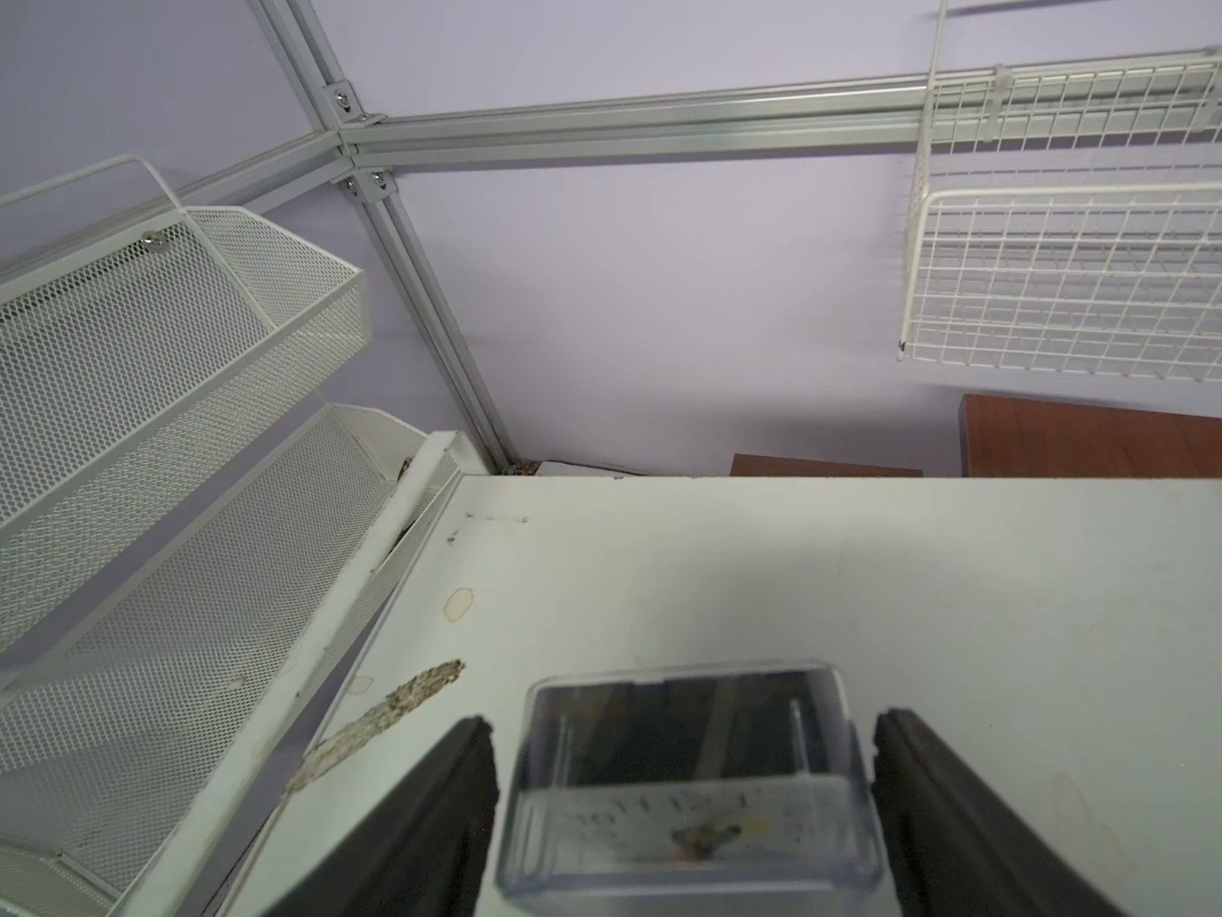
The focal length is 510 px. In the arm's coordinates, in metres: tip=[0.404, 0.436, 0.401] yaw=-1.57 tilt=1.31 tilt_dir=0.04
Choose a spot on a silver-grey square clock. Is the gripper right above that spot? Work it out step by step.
Silver-grey square clock: pixel (687, 761)
Spot straight below the gripper: (684, 740)
Error right in the image ≈ 0.002 m
Error up in the image ≈ -0.007 m
Image right, in the arm's axes = (cos(yaw), sin(yaw)) = (cos(-1.57), sin(-1.57)) = (0.001, -1.000)
Image up, in the arm's axes = (-sin(yaw), cos(yaw)) = (1.000, 0.001)
Move = error right * image right + error up * image up = 0.002 * (0.001, -1.000) + (-0.007) * (1.000, 0.001) = (-0.007, -0.002) m
New position = tip + move = (0.404, 0.436) + (-0.007, -0.002) = (0.397, 0.434) m
Distance to move = sqrt((-0.007)^2 + (-0.002)^2) = 0.007 m
Lined up (within 0.02 m)? 0.007 < 0.02, so yes
